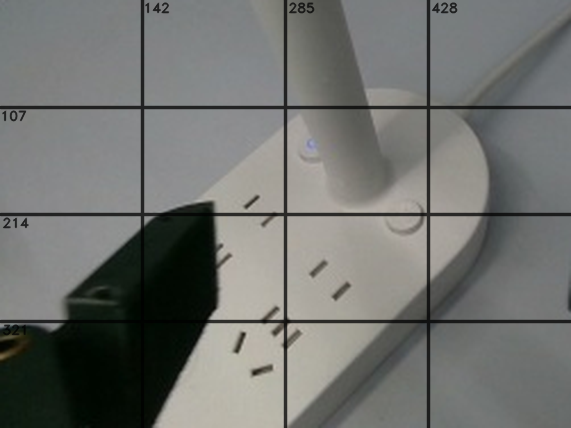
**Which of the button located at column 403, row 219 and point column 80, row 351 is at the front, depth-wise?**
Point column 80, row 351

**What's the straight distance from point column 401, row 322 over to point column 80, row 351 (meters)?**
0.125 m

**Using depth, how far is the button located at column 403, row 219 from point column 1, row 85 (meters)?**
0.317 m

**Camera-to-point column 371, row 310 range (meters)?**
0.171 m

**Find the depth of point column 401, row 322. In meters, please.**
0.174 m

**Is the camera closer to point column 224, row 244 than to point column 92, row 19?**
Yes

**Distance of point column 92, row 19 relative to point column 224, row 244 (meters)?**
0.255 m

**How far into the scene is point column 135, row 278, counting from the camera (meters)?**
0.074 m

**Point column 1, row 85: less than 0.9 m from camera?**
Yes

